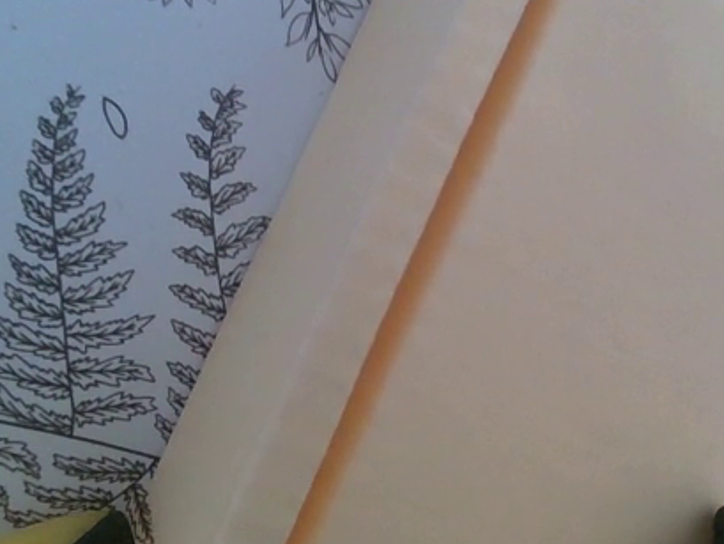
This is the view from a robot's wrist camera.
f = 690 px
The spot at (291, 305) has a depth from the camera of 3in.
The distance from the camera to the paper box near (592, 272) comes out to 3in.
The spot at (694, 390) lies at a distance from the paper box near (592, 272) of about 1in.
